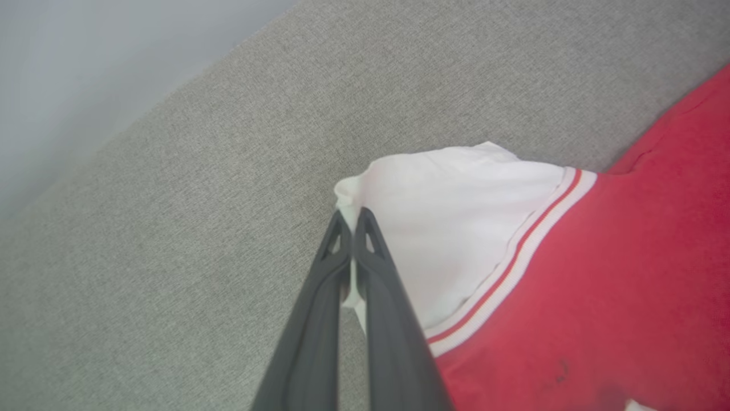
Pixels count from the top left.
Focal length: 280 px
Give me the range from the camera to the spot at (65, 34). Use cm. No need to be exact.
Estimated at 25 cm.
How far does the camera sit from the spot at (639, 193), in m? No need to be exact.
Its depth is about 0.17 m.
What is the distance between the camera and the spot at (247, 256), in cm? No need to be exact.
Approximately 18 cm.
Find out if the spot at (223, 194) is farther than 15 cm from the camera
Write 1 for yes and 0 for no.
1
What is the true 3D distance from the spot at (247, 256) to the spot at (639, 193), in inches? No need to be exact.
It comes to 10 in.
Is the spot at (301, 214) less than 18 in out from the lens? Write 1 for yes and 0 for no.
1
